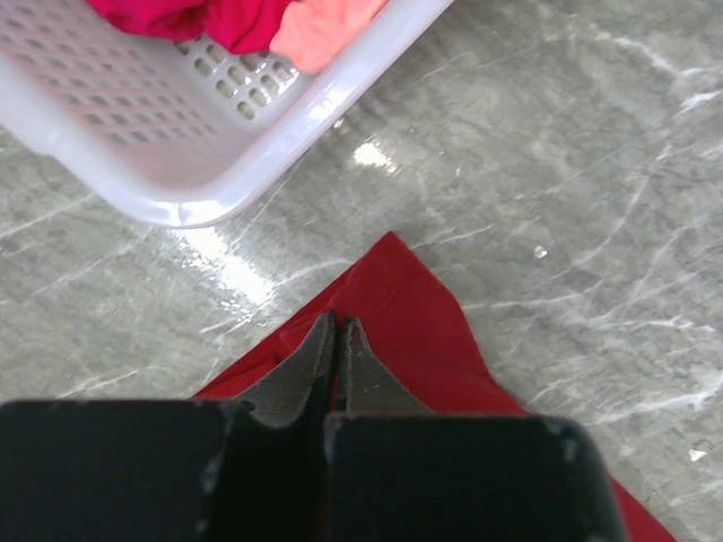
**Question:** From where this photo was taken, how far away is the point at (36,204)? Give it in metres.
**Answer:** 0.256

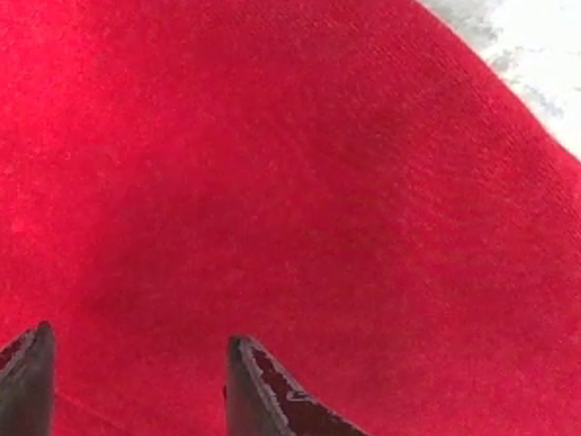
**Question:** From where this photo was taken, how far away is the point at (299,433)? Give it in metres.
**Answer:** 0.094

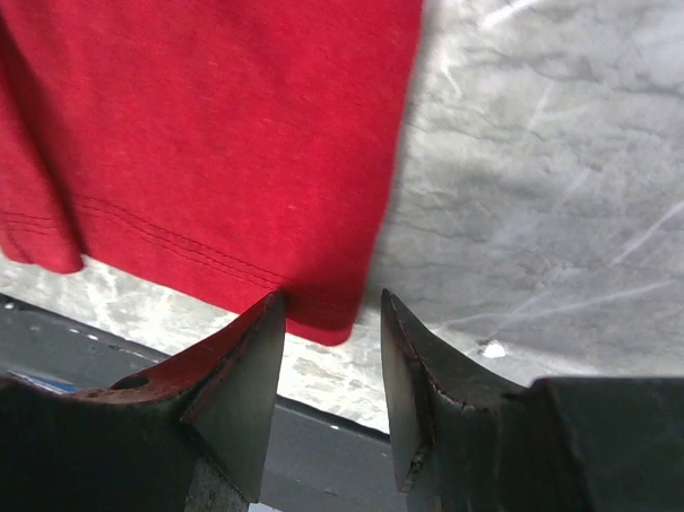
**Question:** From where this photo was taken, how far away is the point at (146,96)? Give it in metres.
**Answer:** 0.123

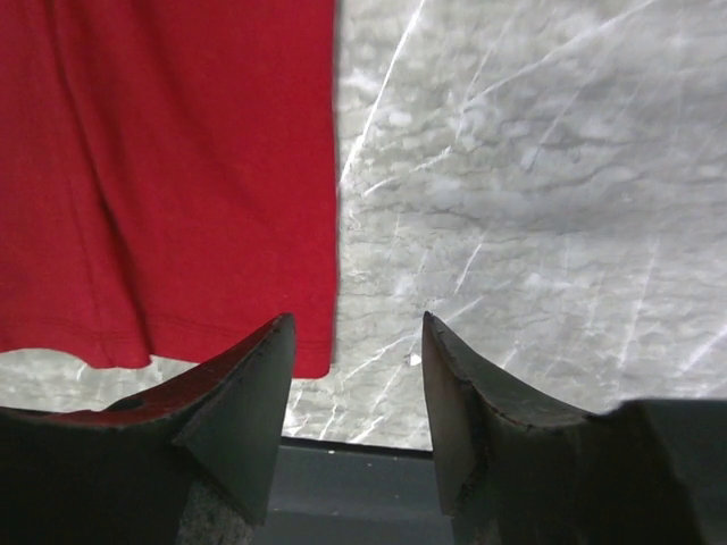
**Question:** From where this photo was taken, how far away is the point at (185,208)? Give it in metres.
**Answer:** 0.221

